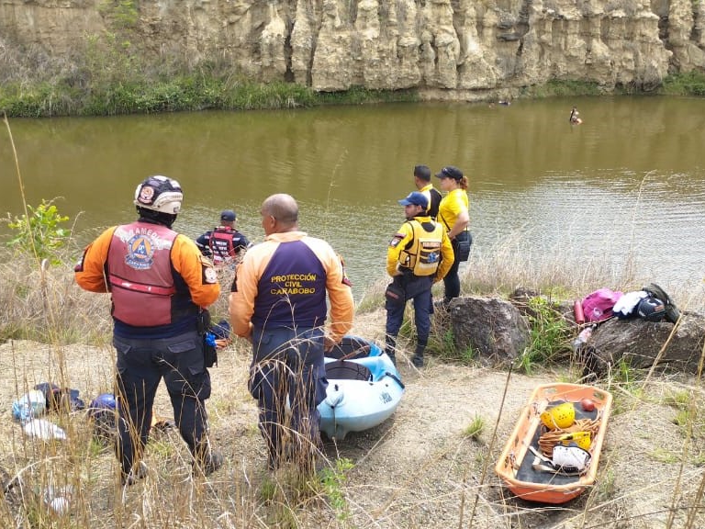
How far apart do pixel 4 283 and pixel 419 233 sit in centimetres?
408

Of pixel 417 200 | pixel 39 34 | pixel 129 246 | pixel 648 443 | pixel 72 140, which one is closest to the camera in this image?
pixel 129 246

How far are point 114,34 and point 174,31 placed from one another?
7.61 feet

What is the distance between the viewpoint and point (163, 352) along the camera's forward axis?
11.1 feet

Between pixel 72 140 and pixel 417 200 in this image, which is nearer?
pixel 417 200

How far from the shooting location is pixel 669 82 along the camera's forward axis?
3204 centimetres

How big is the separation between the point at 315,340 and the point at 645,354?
9.52 feet

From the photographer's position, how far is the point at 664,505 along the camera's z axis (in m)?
3.23

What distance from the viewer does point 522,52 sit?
30383mm

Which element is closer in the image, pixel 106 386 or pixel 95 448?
pixel 95 448

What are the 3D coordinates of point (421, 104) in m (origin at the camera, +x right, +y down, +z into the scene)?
(2.86, -6.60, 28.39)

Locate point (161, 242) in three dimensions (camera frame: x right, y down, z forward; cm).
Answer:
(-91, -10, 332)

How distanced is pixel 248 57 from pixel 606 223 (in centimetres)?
1847

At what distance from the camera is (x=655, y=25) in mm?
31042

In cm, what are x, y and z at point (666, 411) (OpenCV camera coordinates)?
(200, 94, 432)

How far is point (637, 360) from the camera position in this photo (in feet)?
17.0

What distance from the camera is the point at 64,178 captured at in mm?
16935

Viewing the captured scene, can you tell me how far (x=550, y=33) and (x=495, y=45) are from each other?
265cm

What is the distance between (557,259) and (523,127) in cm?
1668

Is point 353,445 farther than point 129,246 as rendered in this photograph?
Yes

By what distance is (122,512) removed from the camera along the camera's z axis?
236cm

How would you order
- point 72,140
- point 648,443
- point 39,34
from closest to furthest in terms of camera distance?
point 648,443
point 72,140
point 39,34

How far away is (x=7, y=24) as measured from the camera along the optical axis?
26.5 metres
